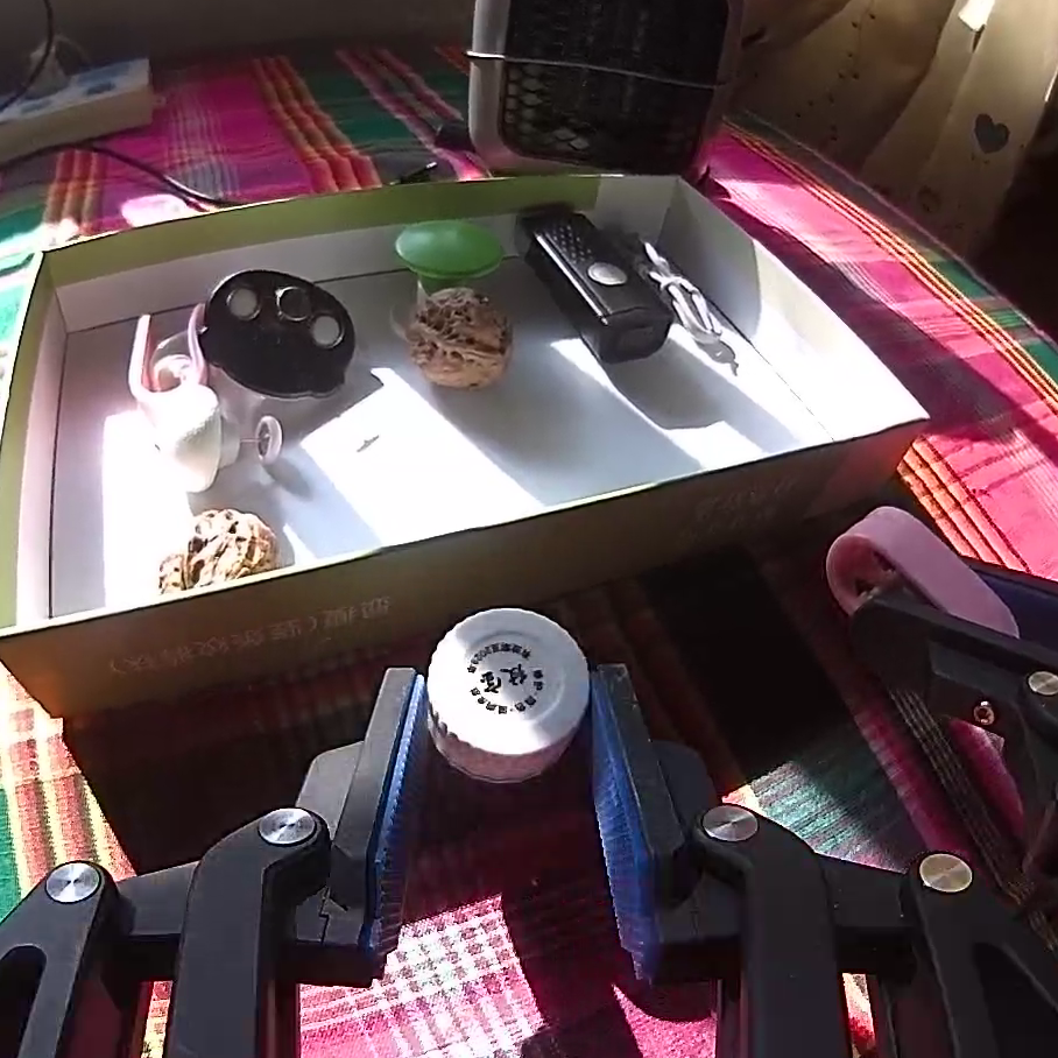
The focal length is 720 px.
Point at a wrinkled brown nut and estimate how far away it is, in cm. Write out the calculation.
Pixel: (455, 334)
Edge pixels: (406, 338), (512, 338)
Size in pixels = 512 - 406 = 106 px
True size ≈ 3.1 cm
Depth = focal length * true size / size in pixels = 720 * 3.1 / 106 = 21.1 cm
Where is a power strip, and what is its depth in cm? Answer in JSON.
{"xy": [111, 98], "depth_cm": 31.7}
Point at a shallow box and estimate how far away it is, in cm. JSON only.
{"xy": [416, 503], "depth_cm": 18.5}
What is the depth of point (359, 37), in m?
0.49
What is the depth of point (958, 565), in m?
0.14
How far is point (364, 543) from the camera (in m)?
0.17
